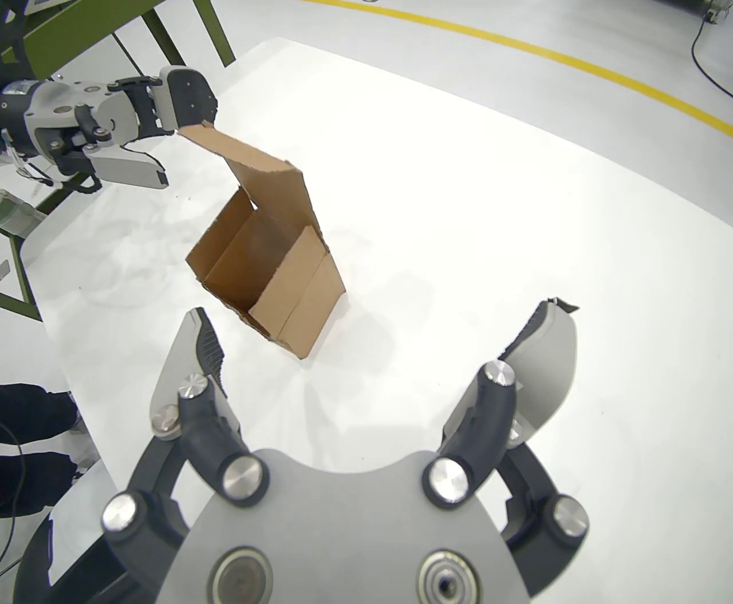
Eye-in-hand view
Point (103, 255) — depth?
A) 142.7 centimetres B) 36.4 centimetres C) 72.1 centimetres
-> B)
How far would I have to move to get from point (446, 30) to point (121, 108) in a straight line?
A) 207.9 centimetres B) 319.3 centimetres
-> A)
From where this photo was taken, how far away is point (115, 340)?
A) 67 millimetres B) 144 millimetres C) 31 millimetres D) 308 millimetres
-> D)
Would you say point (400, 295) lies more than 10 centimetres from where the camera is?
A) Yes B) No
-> A)
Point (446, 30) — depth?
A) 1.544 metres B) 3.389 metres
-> A)
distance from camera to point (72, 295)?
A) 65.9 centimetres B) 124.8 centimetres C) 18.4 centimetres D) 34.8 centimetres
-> D)
